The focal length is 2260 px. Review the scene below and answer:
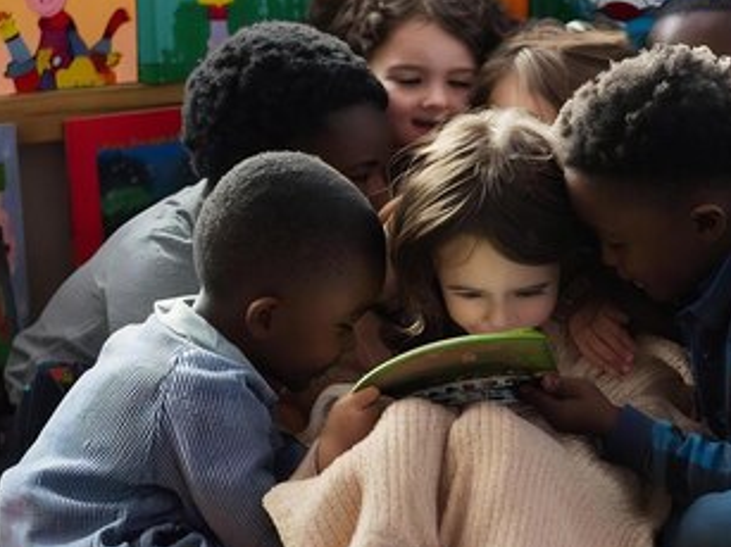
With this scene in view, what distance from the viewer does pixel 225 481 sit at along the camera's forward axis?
217 centimetres

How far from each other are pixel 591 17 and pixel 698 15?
0.24 m

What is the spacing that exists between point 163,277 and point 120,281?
0.06 m

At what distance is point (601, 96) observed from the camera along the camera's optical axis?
2.18 metres

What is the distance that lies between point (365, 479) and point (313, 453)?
12 centimetres

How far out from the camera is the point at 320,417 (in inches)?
90.8

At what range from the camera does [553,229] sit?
87.2 inches

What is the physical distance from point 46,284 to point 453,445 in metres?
0.96

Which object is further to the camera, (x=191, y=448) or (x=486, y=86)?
(x=486, y=86)

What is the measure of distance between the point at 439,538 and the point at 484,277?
11.1 inches

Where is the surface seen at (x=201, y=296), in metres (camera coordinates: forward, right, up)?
(2.28, -0.16, -0.02)

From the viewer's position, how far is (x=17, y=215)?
2844mm

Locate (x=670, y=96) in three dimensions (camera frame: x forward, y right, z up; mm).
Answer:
(2153, 292, 170)

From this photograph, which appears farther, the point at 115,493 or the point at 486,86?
the point at 486,86

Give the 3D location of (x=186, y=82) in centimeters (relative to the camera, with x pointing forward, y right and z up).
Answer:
(269, -21, 23)

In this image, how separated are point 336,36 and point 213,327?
2.05 feet

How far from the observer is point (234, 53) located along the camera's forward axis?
8.29 ft

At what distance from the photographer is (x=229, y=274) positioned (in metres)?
2.23

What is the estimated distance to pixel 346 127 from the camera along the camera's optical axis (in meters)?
2.50

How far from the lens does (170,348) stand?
222cm
